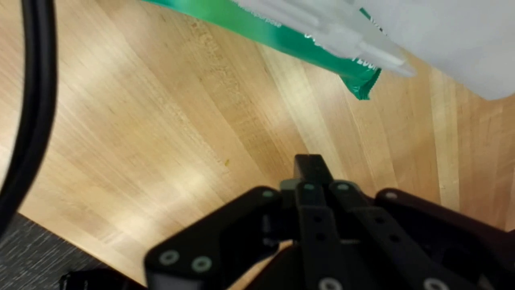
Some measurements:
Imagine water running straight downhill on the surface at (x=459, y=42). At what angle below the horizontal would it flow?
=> 36 deg.
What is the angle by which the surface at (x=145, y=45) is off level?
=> 0 deg.
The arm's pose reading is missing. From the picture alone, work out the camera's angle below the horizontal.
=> 52 deg.
